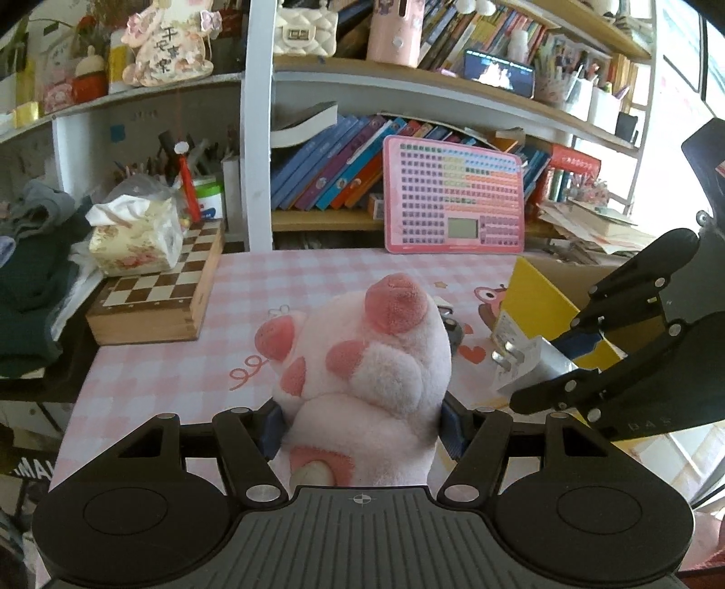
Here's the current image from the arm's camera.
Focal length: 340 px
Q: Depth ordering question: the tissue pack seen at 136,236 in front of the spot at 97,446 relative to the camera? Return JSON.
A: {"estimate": false}
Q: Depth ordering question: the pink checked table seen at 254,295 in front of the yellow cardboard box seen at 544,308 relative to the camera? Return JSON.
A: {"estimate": false}
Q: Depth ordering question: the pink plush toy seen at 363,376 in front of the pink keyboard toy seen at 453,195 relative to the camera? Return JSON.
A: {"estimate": true}
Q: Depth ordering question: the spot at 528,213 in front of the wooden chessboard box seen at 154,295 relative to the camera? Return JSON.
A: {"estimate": false}
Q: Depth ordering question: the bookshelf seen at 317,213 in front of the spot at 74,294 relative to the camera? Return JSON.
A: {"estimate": false}
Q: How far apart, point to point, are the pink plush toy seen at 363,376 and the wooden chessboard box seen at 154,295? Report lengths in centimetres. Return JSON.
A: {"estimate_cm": 35.0}
